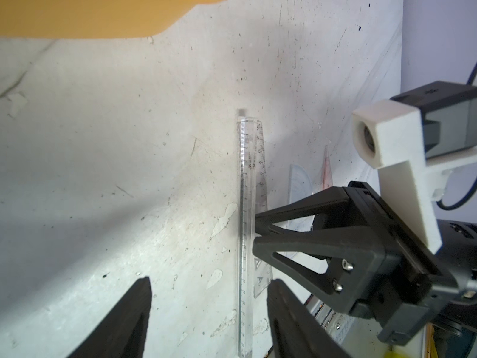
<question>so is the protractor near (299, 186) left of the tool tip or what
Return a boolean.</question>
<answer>false</answer>
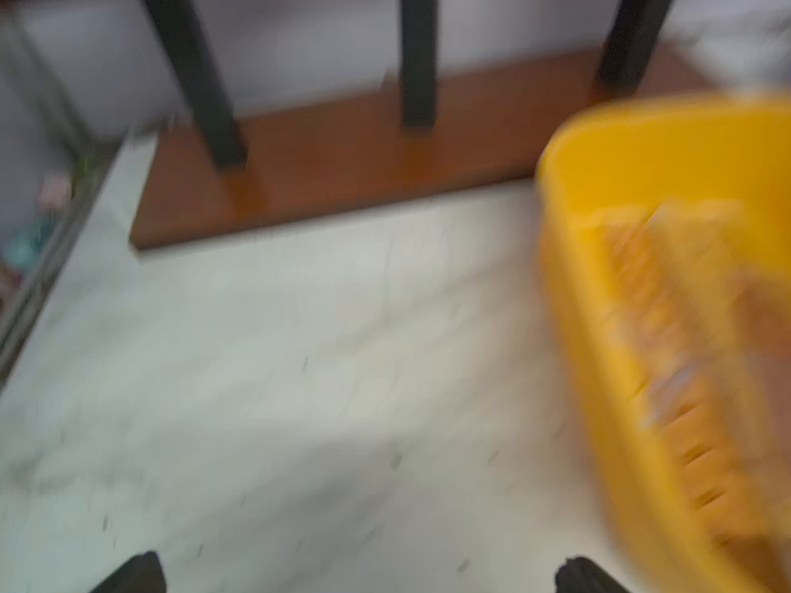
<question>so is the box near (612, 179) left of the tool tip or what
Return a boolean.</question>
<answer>false</answer>
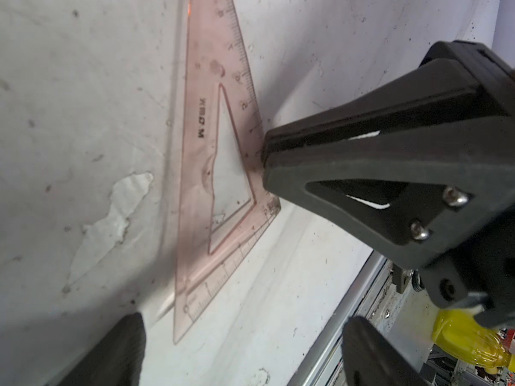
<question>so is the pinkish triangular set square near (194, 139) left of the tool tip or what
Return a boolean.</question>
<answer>true</answer>
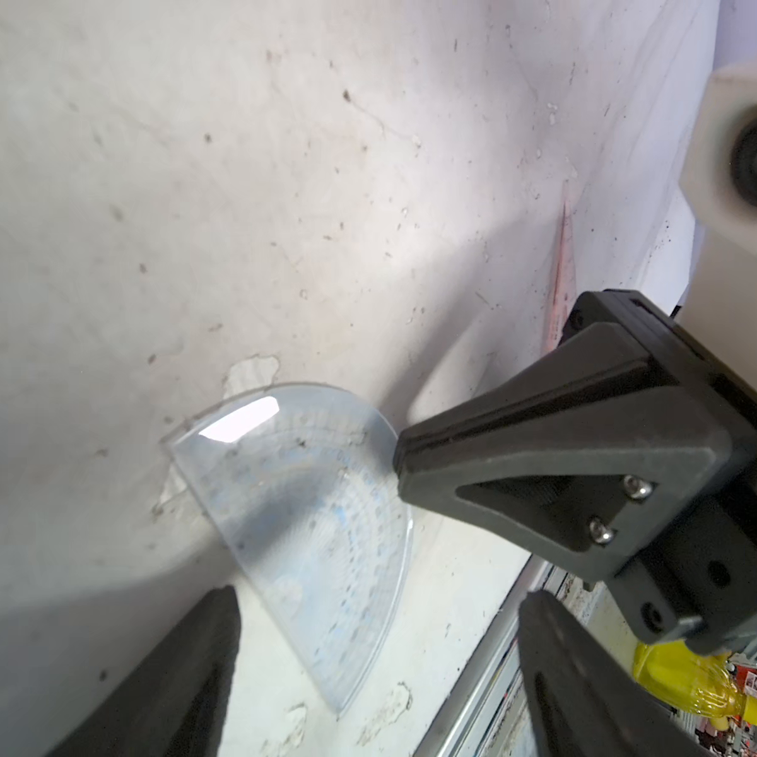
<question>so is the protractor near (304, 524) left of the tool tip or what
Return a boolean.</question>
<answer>true</answer>
